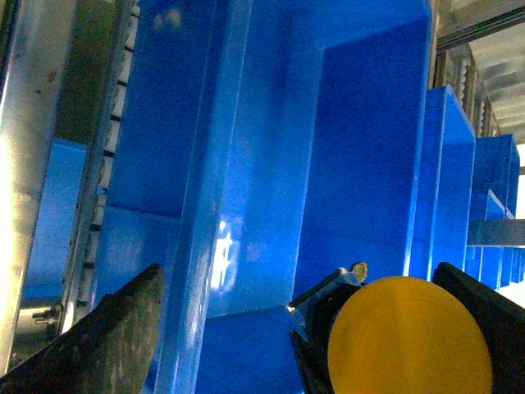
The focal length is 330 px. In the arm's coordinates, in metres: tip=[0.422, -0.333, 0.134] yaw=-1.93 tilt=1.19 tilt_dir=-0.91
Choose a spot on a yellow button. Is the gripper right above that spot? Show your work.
Yellow button: at (405, 338)
Going straight down, the gripper lands at: (8, 301)
Error right in the image ≈ -0.002 m
Error up in the image ≈ -0.019 m
Image right, in the arm's axes = (cos(yaw), sin(yaw)) = (cos(-1.93), sin(-1.93)) = (-0.352, -0.936)
Image up, in the arm's axes = (-sin(yaw), cos(yaw)) = (0.936, -0.352)
Move = error right × image right + error up × image up = -0.002 × (-0.352, -0.936) + (-0.019) × (0.936, -0.352) = (-0.017, 0.009) m
New position = tip + move = (0.422, -0.333) + (-0.017, 0.009) = (0.405, -0.324) m
Distance to move = √((-0.017)² + 0.009²) = 0.019 m
Lined up (within 0.02 m)? 0.019 < 0.02, so yes
